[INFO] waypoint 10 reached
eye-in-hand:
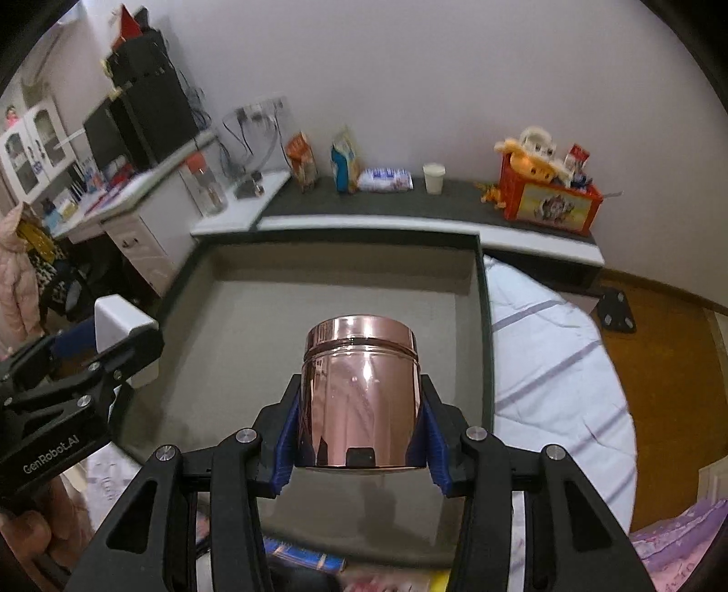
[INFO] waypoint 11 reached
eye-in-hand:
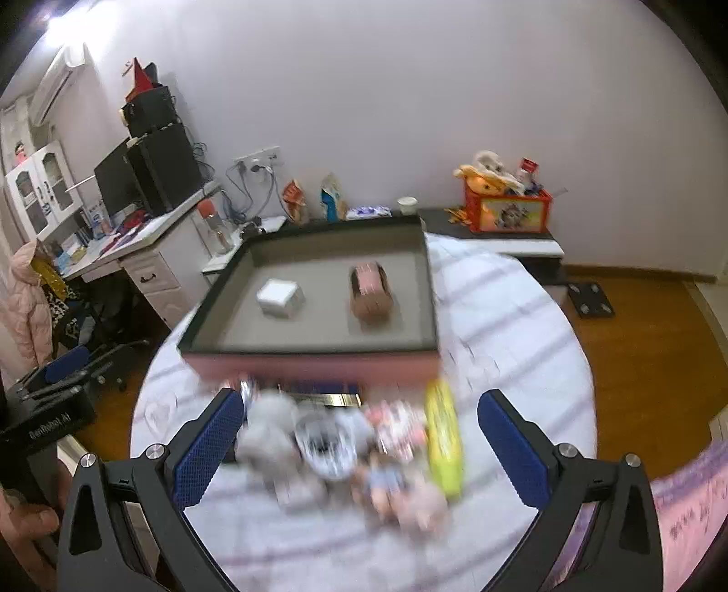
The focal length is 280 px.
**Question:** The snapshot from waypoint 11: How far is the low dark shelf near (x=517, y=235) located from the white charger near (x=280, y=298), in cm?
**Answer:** 95.6

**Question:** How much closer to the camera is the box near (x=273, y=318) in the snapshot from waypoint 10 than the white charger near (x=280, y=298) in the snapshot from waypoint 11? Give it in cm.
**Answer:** 8.8

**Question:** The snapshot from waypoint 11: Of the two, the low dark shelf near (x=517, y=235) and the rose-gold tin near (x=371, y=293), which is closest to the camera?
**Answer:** rose-gold tin

